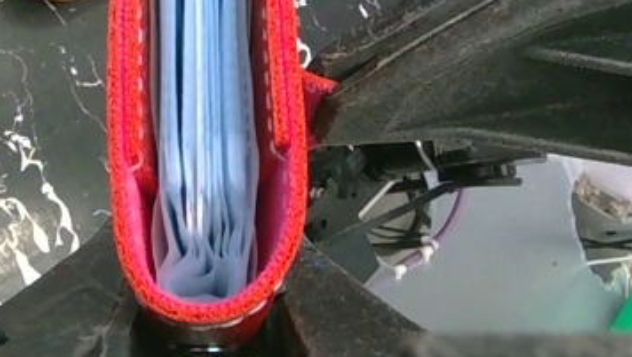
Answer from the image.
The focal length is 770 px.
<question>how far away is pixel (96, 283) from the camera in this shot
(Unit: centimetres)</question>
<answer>9.1 centimetres from the camera.</answer>
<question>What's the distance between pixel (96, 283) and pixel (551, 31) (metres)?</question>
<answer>That's roughly 0.084 metres.</answer>
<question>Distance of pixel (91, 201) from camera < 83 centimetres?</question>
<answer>Yes.</answer>
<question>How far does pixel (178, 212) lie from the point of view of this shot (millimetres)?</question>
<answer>It's 84 millimetres away.</answer>
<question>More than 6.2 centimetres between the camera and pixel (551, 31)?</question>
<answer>Yes.</answer>
